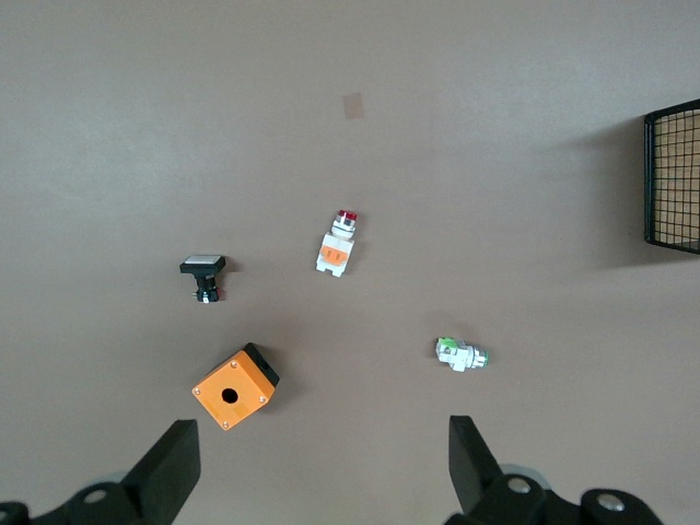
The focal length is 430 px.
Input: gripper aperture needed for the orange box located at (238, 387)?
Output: Approximately 9.6 cm.
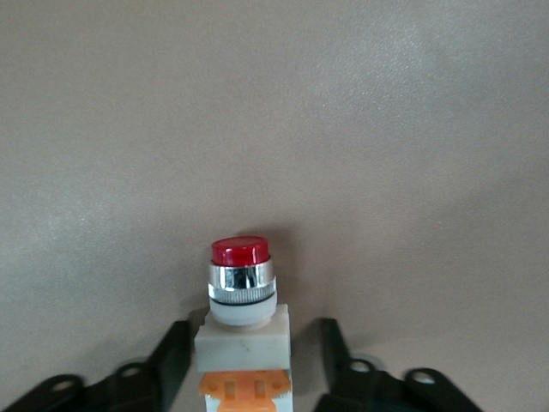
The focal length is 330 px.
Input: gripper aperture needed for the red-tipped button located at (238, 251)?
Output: Approximately 2.2 cm.
